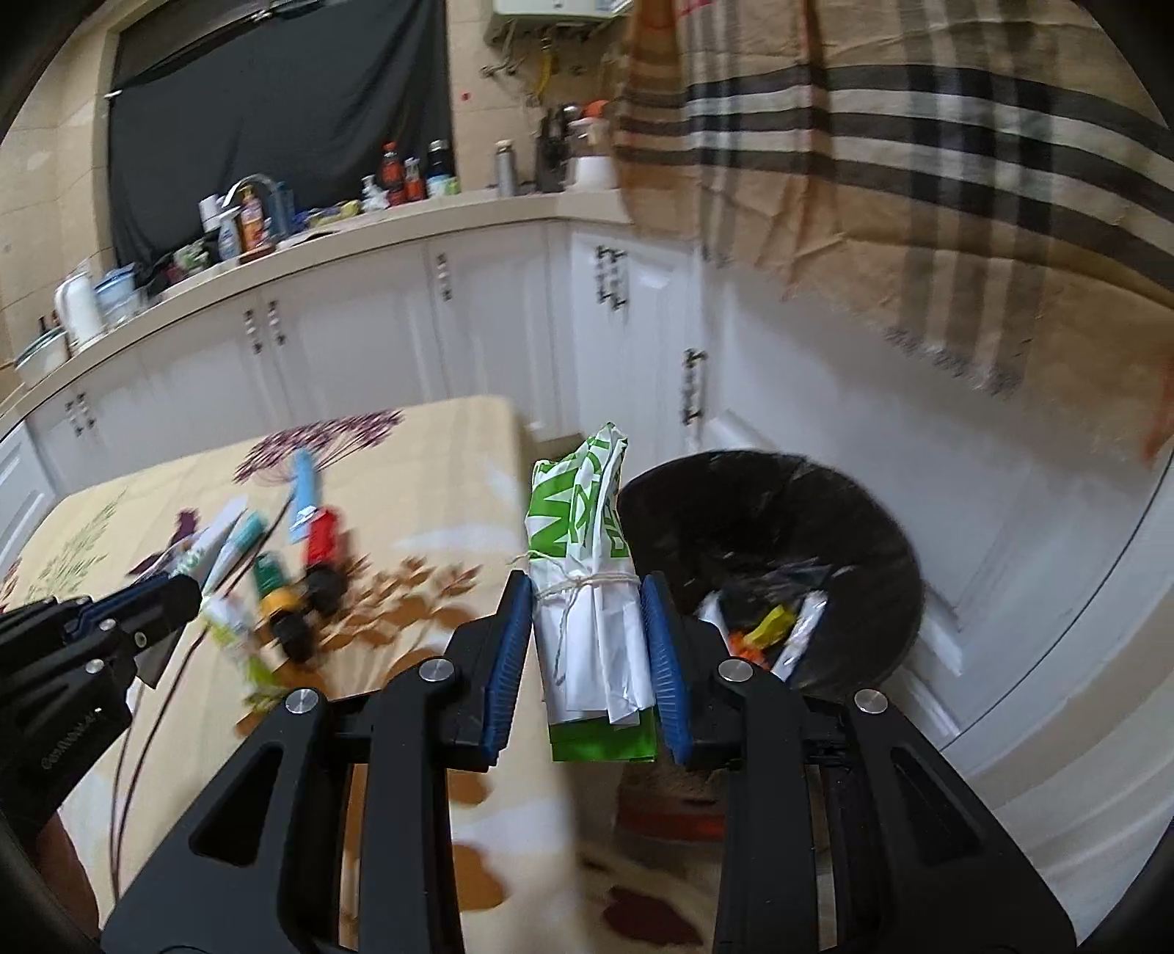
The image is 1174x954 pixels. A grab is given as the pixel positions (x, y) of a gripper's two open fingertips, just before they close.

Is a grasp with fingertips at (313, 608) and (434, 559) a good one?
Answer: No

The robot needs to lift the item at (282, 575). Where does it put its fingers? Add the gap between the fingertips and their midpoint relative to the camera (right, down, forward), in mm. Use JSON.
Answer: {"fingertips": [[249, 605], [362, 569]], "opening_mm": 78, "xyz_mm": [-160, 64, 209]}

